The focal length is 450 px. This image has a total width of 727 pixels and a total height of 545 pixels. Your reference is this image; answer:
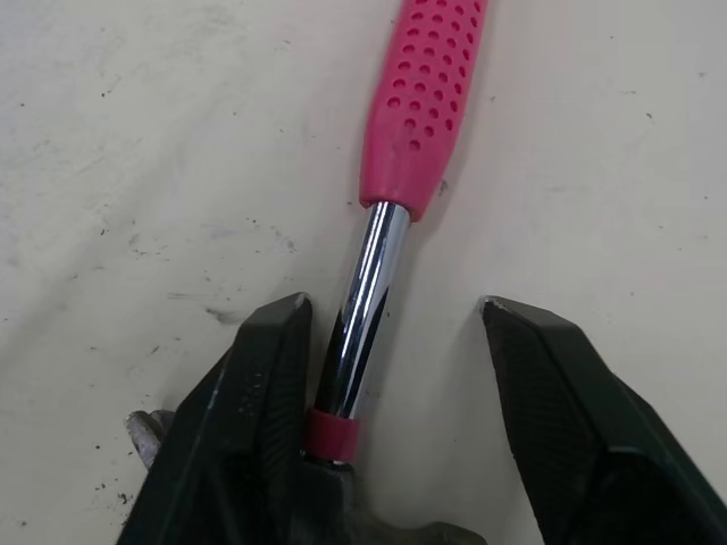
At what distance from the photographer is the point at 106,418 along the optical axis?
93mm

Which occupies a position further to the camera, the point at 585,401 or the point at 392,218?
the point at 392,218

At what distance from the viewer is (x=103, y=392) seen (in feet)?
0.309

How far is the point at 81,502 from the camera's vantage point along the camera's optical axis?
9.0cm

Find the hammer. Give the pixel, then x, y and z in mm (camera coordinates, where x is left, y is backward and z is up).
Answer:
(420, 101), at (-12, -100, 40)

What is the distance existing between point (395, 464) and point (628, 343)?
59 mm

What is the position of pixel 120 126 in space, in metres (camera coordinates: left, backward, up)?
(0.059, -0.107, 0.037)

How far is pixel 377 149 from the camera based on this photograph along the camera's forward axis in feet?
0.323

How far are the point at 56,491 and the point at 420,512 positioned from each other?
0.075 metres

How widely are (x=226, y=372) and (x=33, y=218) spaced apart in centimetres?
7.1

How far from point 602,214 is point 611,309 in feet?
0.077

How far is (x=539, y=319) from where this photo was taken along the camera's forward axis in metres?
0.086

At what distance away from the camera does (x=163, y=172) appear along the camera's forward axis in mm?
105

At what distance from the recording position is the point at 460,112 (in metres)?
0.104

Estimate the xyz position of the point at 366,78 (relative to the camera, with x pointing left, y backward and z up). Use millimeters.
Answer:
(0, -111, 50)

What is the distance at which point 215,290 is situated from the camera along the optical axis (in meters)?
0.100

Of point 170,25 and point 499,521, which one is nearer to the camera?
point 499,521

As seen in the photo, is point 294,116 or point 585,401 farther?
point 294,116
